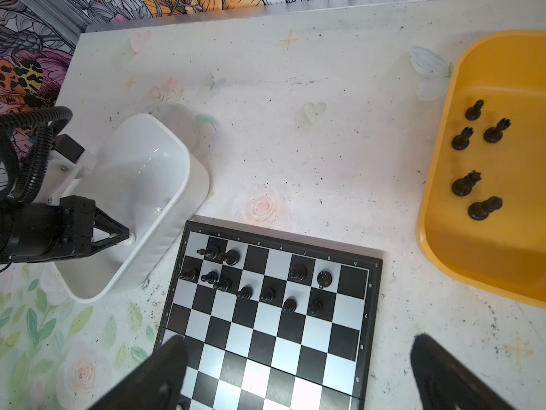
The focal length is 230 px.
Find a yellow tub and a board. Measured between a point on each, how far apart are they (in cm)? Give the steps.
Yellow tub: pixel (440, 211), depth: about 27.7 cm
Board: pixel (261, 340), depth: about 28.7 cm
Difference in the image plane: about 26.3 cm
Depth difference = 28.7 - 27.7 = 1.0 cm
Straight-line distance = sqrt(difference in the image plane^2 + depth difference^2) = sqrt(26.3^2 + 1.0^2) = 26.3 cm
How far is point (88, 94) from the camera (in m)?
0.489
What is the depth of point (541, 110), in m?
0.271
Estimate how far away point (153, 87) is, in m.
0.444
